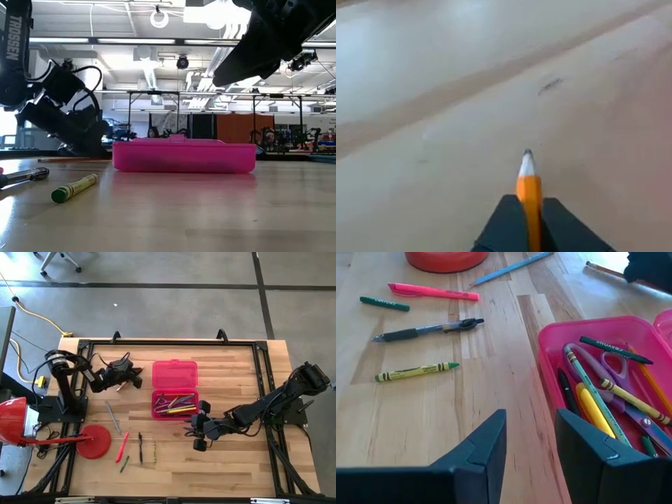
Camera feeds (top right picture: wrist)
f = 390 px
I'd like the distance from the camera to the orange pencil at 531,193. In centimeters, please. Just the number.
11.0
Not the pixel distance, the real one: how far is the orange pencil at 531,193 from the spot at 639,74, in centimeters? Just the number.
9.6
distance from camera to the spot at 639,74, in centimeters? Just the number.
17.6
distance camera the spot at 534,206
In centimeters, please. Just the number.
10.3
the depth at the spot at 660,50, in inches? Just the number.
7.6
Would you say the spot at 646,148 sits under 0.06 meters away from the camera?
no
